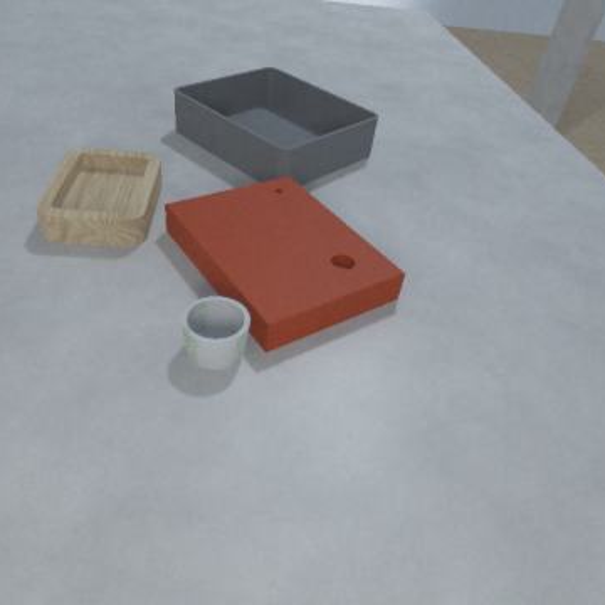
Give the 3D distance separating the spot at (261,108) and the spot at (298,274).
About 10.6 inches.

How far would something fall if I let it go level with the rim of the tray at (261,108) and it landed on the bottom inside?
About 1.2 inches.

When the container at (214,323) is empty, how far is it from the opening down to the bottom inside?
About 0.7 inches.

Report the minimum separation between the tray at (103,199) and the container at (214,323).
About 3.3 inches.

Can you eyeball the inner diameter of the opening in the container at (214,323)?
About 1.1 inches.

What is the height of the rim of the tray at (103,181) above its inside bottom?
About 0.4 inches.

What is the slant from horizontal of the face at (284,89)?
About 90 deg.

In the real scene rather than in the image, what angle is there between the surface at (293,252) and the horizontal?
About 0 deg.

